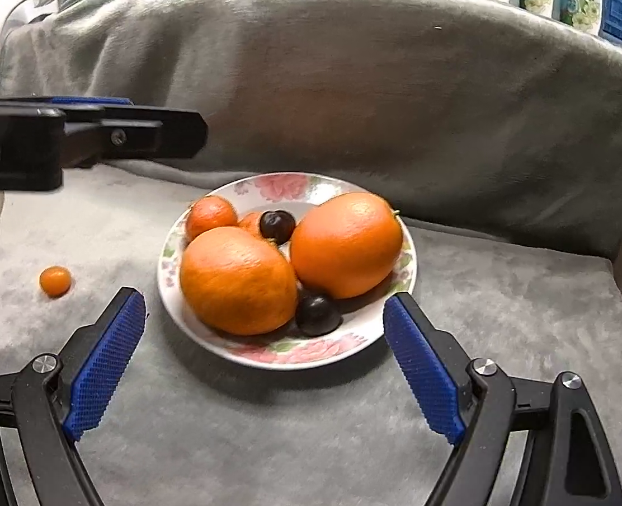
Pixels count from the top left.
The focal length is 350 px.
Q1. how far away is the blanket-draped bolster at (343,71) from the camera in this shot
A1. Roughly 9.0 in.

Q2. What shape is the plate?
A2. The plate is round.

Q3. What's the camera's distance to the spot at (471,218)?
A3. Roughly 11.3 in.

Q4. How far would I have to move to get from the blanket-draped bolster at (343,71) to the spot at (287,129) in a straight line?
A4. Roughly 2.8 in.

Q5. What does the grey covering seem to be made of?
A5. Soft, plush fabric

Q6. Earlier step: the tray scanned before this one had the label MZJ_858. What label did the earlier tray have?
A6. The earlier tray's label was MZJ_858.

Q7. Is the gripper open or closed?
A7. It is open

Q8. How far away does the spot at (235,432) sit from the point where this was shot?
A8. Roughly 6.8 in.

